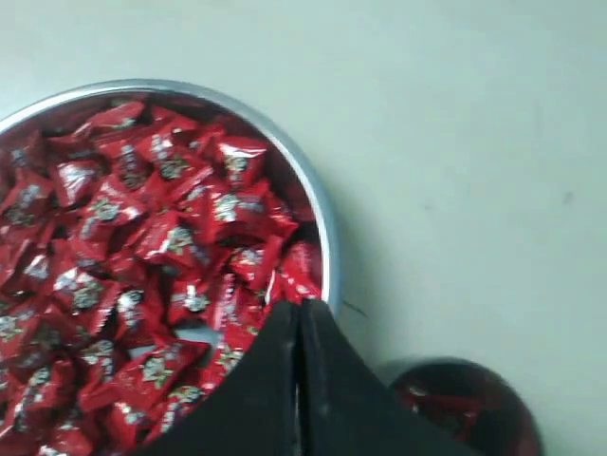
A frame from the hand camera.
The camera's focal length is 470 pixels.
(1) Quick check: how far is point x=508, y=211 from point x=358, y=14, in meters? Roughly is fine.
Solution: 0.17m
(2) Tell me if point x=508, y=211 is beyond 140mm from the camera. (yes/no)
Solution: yes
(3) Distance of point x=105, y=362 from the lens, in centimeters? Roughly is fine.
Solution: 23cm
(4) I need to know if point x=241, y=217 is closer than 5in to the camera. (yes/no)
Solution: no
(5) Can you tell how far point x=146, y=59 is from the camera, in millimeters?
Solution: 326mm
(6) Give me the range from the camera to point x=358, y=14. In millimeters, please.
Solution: 334mm
